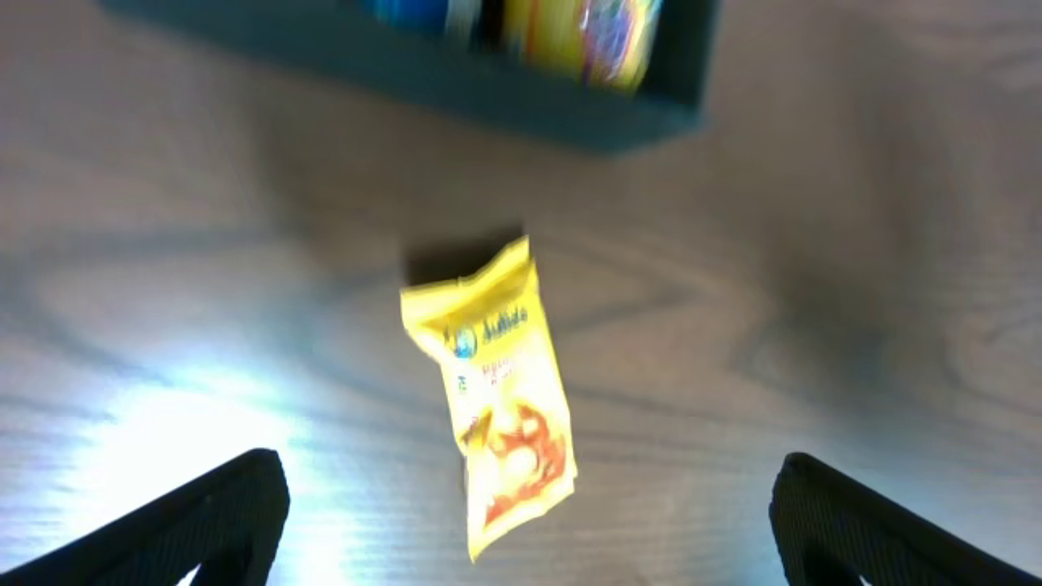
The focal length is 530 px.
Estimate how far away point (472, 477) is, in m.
0.224
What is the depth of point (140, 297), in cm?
19.7
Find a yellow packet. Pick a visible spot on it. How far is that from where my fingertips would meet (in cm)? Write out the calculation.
Where the fingertips would meet: at (519, 482), depth ≈ 9.5 cm
Yellow packet: at (472, 316), depth ≈ 21.5 cm
Ahead = object depth − fingertip depth = 21.5 − 9.5 = 12.0 cm
Right of the fingertips ≈ -2.0 cm
Down from the fingertips ≈ -2.5 cm
Total distance = √(ahead² + right² + down²) = √(12.0² + (-2.0)² + (-2.5)²) = 12.4 cm
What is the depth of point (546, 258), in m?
0.254
